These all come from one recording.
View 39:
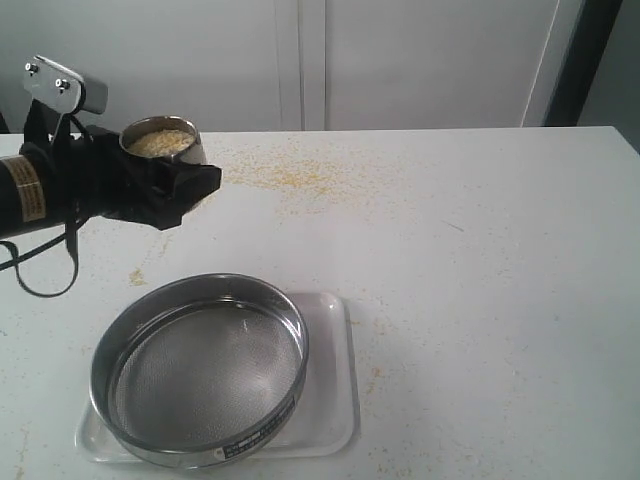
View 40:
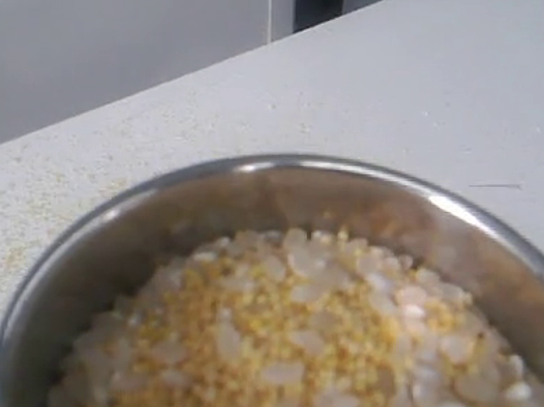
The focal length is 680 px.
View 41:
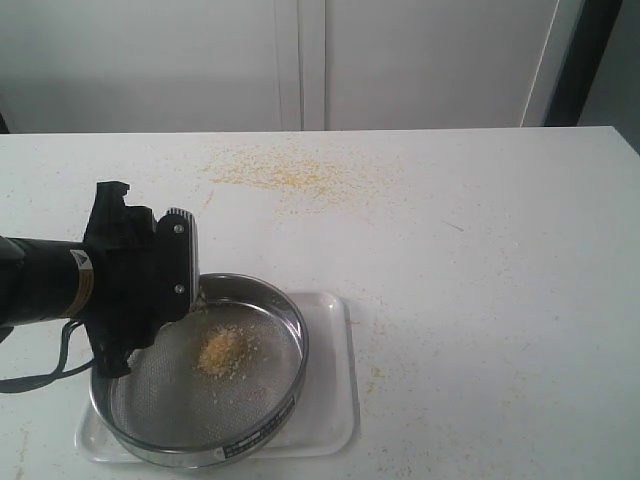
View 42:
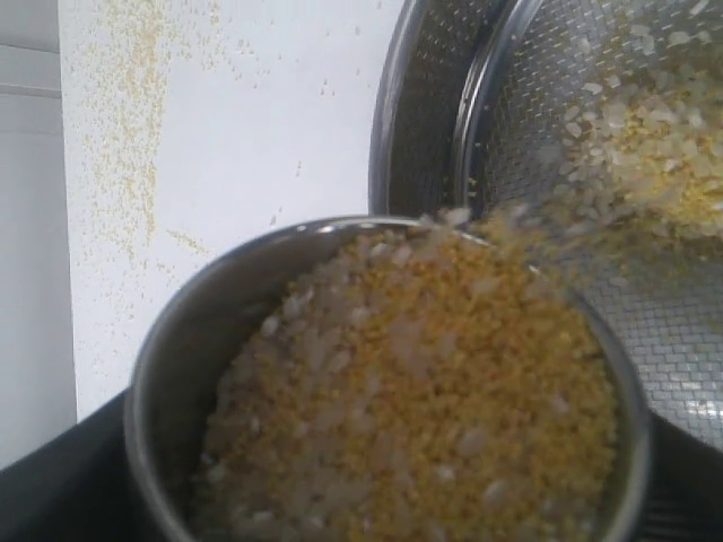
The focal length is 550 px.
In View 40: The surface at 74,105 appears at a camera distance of 41 inches.
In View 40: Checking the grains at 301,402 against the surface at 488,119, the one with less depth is the grains at 301,402.
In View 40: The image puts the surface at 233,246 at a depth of 4 inches.
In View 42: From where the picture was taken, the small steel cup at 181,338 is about 4 inches away.
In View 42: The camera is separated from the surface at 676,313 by 6 inches.
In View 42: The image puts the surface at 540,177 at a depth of 7 inches.
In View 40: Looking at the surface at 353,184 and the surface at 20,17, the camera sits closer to the surface at 353,184.
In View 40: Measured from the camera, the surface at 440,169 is 19 inches away.
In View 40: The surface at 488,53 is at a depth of 25 inches.
